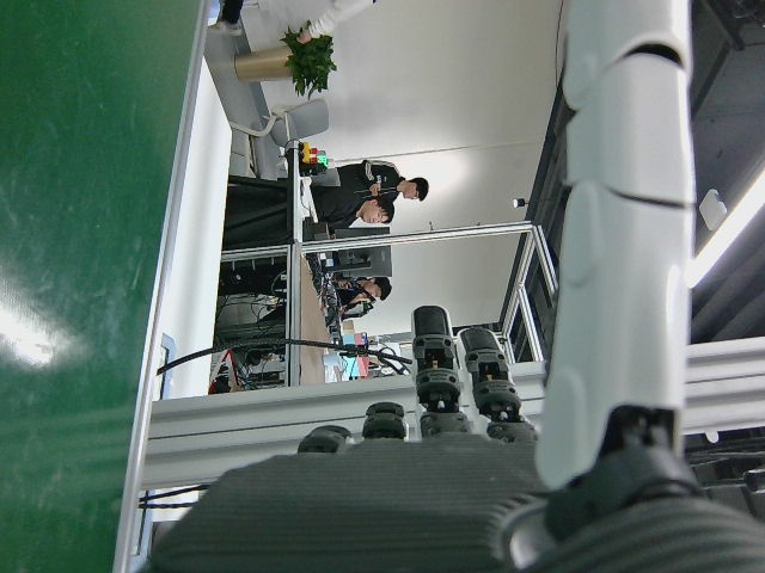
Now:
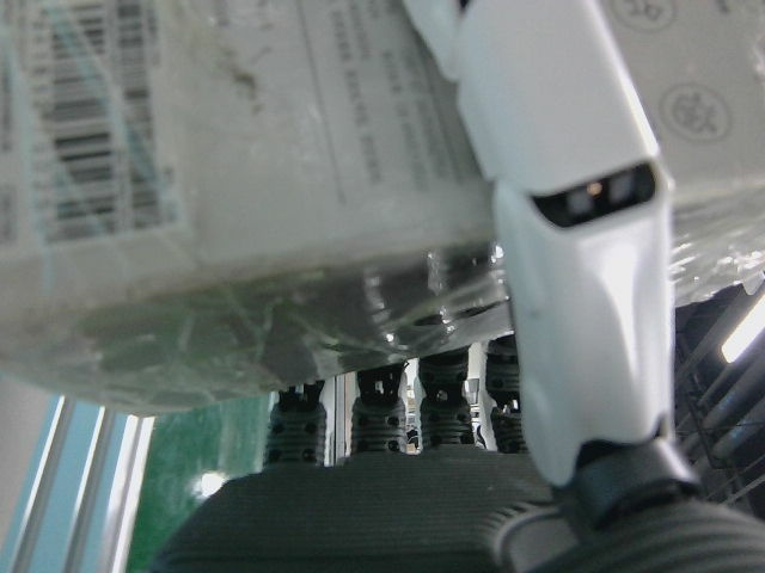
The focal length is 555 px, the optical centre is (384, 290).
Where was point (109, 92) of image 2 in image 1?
out of view
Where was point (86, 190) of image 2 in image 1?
out of view
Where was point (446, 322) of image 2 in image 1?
out of view
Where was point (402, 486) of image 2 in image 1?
on the gripper
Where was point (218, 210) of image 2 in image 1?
out of view
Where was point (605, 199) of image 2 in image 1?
moved
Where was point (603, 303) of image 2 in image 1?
moved
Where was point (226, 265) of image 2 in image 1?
out of view
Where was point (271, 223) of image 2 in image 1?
out of view
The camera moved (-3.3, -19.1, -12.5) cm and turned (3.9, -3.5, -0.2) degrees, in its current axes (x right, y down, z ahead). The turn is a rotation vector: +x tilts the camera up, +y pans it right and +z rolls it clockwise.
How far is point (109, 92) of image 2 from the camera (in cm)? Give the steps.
Match in image 1: out of view, so can't triangulate
Depth by eye: about 8.3 cm
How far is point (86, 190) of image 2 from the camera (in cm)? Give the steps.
Match in image 1: out of view, so can't triangulate
Depth by eye: about 8.0 cm
